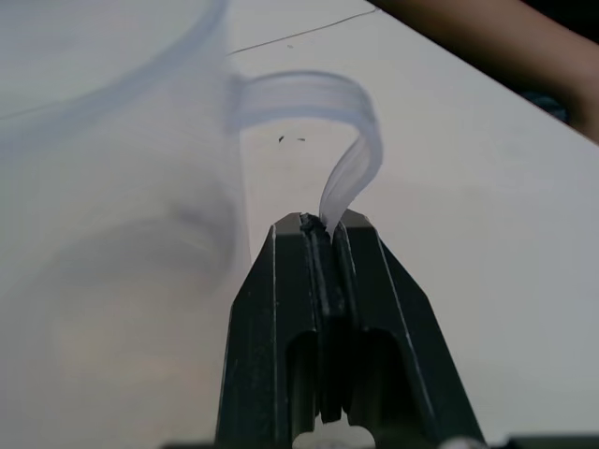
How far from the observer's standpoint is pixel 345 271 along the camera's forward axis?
0.07m

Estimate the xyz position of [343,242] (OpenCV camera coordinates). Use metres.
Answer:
(0.008, 0.004, 0.070)

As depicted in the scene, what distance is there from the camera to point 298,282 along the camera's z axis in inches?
2.47

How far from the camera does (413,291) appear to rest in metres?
0.06

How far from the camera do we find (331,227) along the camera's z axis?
0.08m

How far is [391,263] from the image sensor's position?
0.218 feet

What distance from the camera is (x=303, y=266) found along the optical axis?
65 mm

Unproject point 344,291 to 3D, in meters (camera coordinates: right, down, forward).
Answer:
(0.008, 0.012, 0.063)

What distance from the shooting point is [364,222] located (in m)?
0.07

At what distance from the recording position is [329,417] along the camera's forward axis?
0.07 meters

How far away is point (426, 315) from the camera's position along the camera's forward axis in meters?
0.06
